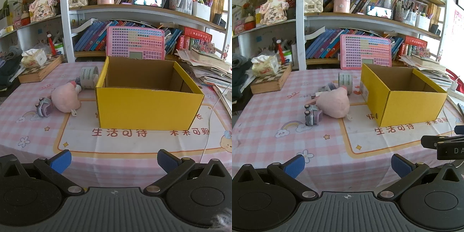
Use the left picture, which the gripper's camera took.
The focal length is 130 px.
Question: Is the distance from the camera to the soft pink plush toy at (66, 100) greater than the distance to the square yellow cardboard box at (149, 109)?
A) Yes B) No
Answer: A

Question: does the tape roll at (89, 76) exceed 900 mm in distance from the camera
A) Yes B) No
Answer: B

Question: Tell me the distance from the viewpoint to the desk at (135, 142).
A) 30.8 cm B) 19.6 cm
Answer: A

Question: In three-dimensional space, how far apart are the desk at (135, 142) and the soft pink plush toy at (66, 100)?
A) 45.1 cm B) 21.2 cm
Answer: B

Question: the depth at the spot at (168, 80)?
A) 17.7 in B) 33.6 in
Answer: A

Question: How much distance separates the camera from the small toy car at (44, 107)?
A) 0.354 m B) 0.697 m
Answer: A

